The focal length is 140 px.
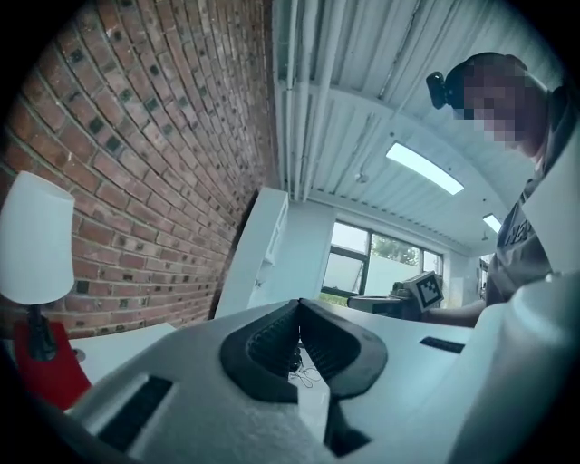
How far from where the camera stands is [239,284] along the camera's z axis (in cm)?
102.7

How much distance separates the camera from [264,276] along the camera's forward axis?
5.310 feet

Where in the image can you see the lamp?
[36,239]

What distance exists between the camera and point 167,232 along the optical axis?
47.7 centimetres

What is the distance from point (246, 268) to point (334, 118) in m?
1.877

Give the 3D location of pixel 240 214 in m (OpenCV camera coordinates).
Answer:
(-0.466, -0.161, 1.162)

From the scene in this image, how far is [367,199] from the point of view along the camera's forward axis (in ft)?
8.327

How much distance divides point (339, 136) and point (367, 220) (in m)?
1.849

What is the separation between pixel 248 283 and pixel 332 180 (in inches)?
86.26

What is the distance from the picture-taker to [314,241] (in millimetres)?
2501

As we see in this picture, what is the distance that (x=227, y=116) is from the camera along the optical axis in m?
0.583

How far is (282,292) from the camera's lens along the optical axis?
7.153 feet

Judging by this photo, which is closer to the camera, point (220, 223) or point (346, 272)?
point (220, 223)

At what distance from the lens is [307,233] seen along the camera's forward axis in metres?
2.538

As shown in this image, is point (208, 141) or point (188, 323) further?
point (188, 323)

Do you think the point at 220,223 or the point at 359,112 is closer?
the point at 220,223

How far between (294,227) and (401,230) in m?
2.422

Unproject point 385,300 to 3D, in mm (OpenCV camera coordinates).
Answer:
(175, 129, 216)
